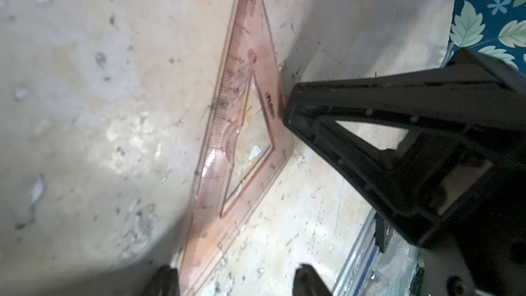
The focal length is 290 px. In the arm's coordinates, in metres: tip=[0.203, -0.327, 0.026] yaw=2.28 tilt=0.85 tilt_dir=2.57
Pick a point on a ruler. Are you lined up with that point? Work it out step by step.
Ruler: at (249, 158)
Where the gripper would land if lowered straight down: (203, 252)
Gap right in the picture ≈ 0.025 m
Gap up in the picture ≈ 0.027 m
Picture right, in the arm's axes = (cos(yaw), sin(yaw)) = (cos(2.28), sin(2.28)) = (-0.651, 0.759)
Picture up, in the arm's axes = (-sin(yaw), cos(yaw)) = (-0.759, -0.651)
Move = gap right × picture right + gap up × picture up = 0.025 × (-0.651, 0.759) + 0.027 × (-0.759, -0.651) = (-0.037, 0.001) m
Goal = tip + move = (0.203, -0.327) + (-0.037, 0.001) = (0.166, -0.326) m
Distance to move = √((-0.037)² + 0.001²) = 0.037 m
Lined up (within 0.02 m)? 0.037 ≥ 0.02, so no
